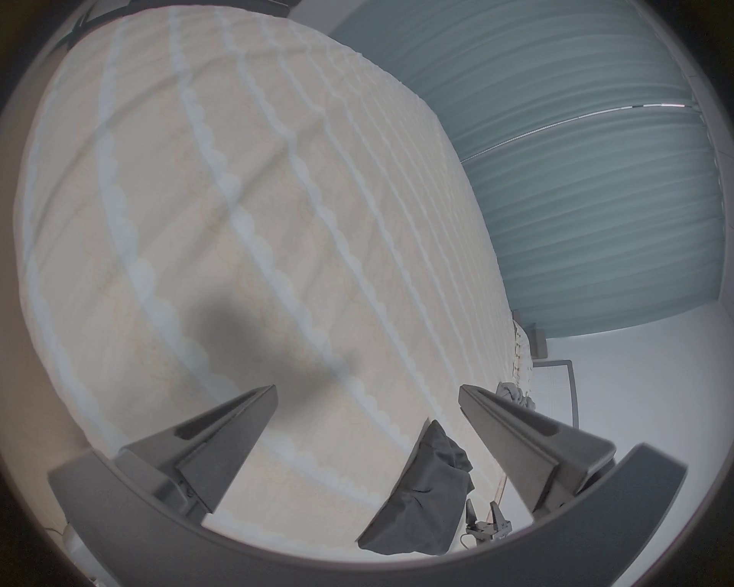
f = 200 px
Find the distance between the point at column 348, row 189 and the camera. Answer in cm. Leave out the unit.
21.0
Camera-to-point at column 355, row 353 range, in cm? Leave out the unit.
18.1
Distance of the point at column 301, row 142 from the lens, in cm? Leave out the unit.
16.9
camera to the point at column 420, row 393 distance pls
Answer in cm. Leave out the unit.
24.6
